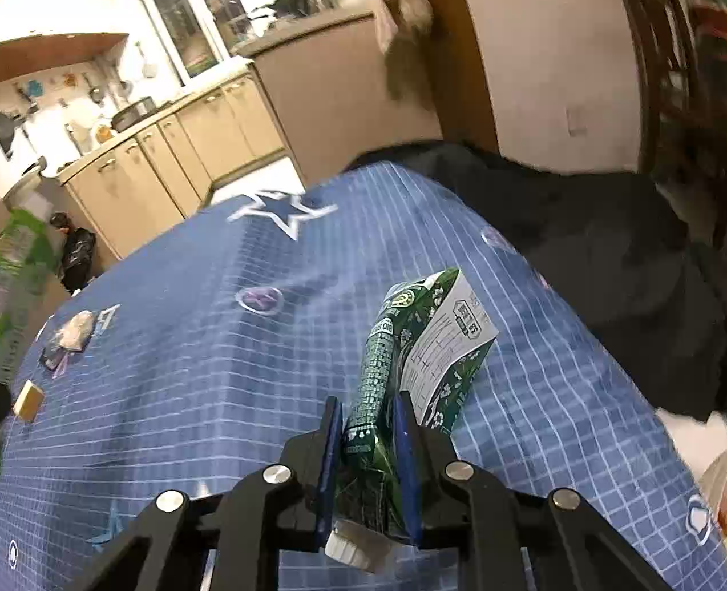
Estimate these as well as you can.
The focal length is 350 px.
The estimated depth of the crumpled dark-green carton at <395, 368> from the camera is 5.2 inches.
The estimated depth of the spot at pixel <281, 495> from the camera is 2.7 inches.
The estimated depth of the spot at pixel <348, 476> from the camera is 4.1 inches.
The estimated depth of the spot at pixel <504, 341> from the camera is 9.4 inches.
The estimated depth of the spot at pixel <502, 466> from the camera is 6.9 inches.
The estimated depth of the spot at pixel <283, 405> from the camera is 8.6 inches.
